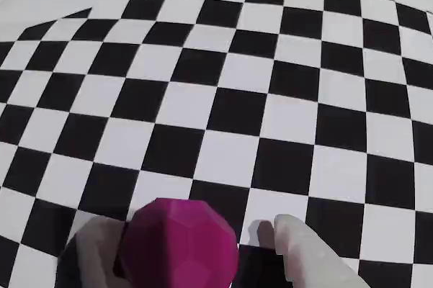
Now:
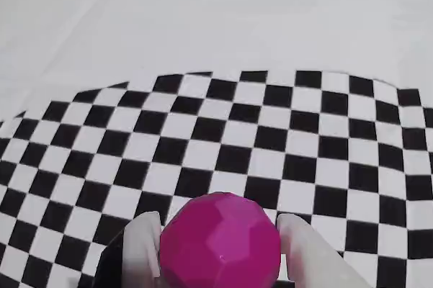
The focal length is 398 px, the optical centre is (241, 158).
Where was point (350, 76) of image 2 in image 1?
[397, 4]
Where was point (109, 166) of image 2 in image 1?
[52, 126]
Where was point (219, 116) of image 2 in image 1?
[215, 47]
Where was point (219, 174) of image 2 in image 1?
[213, 135]
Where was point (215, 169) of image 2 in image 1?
[208, 128]
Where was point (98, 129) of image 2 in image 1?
[42, 73]
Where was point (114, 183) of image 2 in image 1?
[55, 151]
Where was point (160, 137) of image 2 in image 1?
[125, 80]
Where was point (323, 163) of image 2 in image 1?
[376, 121]
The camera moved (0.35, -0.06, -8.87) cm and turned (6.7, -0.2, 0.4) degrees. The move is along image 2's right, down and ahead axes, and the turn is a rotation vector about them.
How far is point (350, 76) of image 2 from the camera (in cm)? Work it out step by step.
In image 1: (397, 4)
Lens distortion: too large to triangulate
Depth: about 28.1 cm
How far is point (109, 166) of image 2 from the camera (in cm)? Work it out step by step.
In image 1: (52, 126)
Lens distortion: too large to triangulate
Depth: about 23.9 cm
